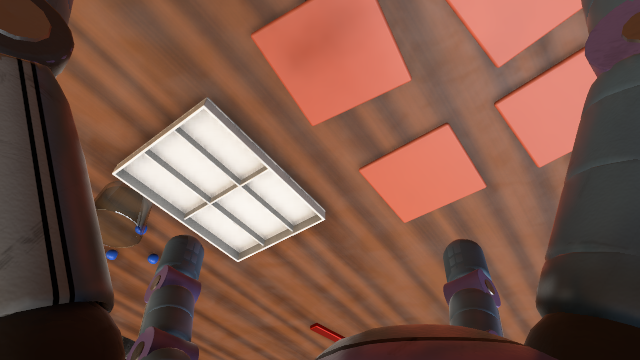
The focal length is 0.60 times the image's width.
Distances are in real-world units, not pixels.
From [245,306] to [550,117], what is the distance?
0.518 metres

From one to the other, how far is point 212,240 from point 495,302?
40.0cm

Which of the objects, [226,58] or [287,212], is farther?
[287,212]

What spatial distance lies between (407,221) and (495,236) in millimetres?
128

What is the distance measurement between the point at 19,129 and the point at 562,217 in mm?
86

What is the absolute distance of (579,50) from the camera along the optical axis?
0.349 metres

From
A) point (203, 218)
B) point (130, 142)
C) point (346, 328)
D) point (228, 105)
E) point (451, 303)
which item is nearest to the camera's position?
point (451, 303)

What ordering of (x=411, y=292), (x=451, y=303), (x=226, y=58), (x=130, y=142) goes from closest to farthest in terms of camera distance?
1. (x=451, y=303)
2. (x=226, y=58)
3. (x=130, y=142)
4. (x=411, y=292)

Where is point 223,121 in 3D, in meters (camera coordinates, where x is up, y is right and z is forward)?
(0.058, -0.096, 0.391)

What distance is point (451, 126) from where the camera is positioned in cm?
40.8

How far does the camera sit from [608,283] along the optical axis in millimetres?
51

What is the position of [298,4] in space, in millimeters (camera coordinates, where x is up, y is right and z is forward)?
(147, -18, 329)

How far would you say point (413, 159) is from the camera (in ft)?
1.412

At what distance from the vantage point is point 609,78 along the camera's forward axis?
6.9 cm

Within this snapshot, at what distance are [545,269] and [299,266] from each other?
1.738 ft

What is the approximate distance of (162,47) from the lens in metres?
0.355

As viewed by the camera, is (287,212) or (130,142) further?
(287,212)

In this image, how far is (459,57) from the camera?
358mm

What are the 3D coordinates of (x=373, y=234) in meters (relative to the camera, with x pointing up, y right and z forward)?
(-0.073, 0.072, 0.525)

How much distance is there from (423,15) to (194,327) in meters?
0.630

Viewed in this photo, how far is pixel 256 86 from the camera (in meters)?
0.380

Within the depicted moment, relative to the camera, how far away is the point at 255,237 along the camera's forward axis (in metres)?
0.515

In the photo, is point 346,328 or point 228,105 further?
point 346,328
